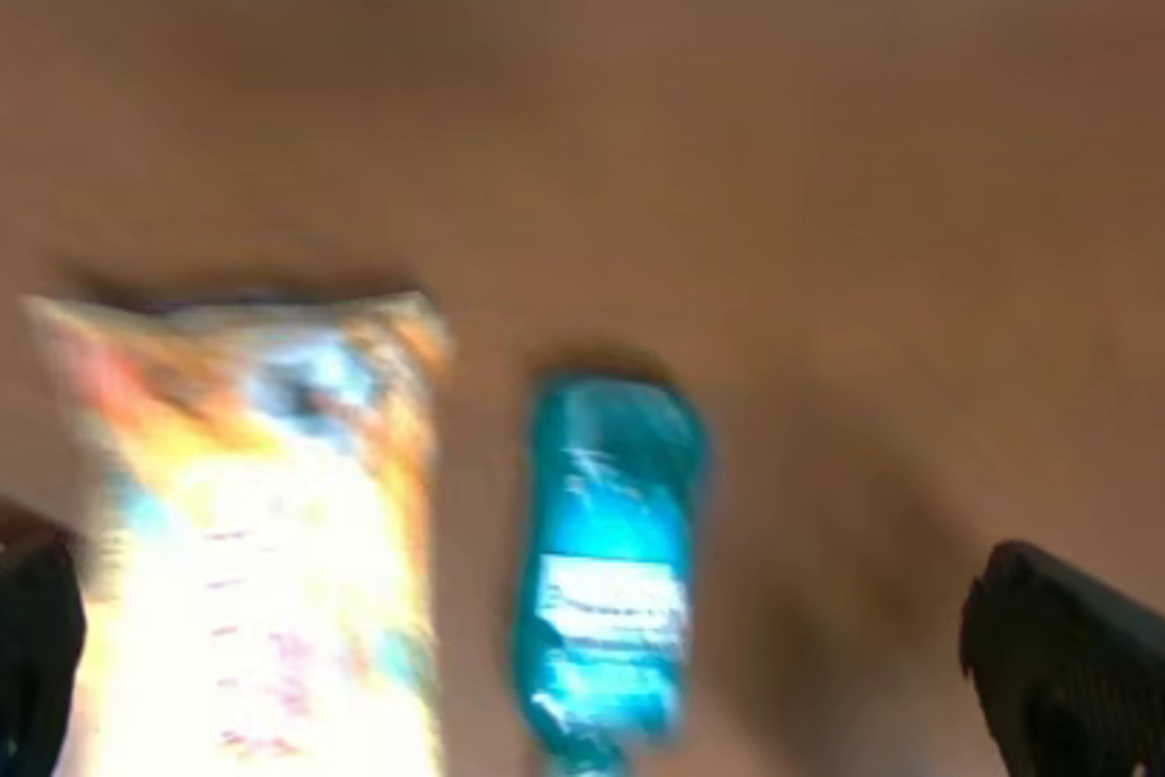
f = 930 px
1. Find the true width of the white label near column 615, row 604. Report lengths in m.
0.031 meters.
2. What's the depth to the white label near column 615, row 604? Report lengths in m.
0.367 meters.
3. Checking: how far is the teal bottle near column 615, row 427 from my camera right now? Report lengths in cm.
38.4 centimeters.
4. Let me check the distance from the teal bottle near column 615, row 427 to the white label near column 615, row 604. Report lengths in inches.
2.7 inches.
